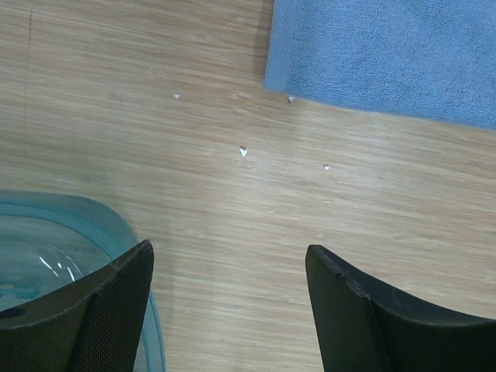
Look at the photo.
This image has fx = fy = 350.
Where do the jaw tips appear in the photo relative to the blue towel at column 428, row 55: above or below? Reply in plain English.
The jaw tips appear below the blue towel at column 428, row 55 in the photo.

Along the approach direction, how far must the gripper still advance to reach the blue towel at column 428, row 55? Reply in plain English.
Estimated 13 cm.

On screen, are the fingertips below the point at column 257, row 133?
Yes.

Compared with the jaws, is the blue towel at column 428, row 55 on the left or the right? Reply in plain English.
The answer is right.

